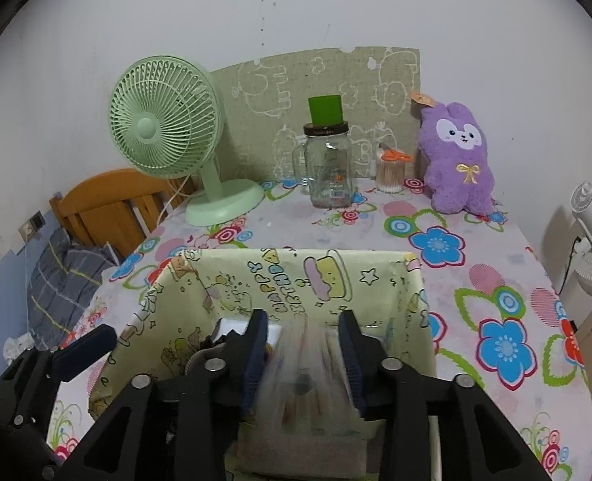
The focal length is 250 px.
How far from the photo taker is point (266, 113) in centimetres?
47.9

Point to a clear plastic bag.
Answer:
(308,366)

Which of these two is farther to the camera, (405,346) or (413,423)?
(405,346)

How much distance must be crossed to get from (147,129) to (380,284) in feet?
1.192

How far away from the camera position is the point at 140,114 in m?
0.281

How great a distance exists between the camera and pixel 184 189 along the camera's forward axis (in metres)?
0.581

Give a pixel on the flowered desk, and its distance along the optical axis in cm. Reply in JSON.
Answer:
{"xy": [485, 301], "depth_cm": 21.3}

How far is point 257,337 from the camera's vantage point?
0.092m

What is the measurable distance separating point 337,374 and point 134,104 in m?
0.426

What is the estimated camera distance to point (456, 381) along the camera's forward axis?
0.194ft

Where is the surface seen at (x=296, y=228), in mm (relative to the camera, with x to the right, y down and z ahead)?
(1, -18, 387)

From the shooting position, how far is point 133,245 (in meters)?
0.789

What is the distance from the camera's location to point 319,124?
350 millimetres

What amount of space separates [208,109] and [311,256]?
0.272 metres

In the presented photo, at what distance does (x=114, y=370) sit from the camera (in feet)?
0.380

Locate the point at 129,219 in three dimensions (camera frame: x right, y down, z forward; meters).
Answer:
(-0.571, -0.079, 0.718)

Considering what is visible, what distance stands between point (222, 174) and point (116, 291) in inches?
14.79

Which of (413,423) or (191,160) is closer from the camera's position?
(413,423)

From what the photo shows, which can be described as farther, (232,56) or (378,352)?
(232,56)
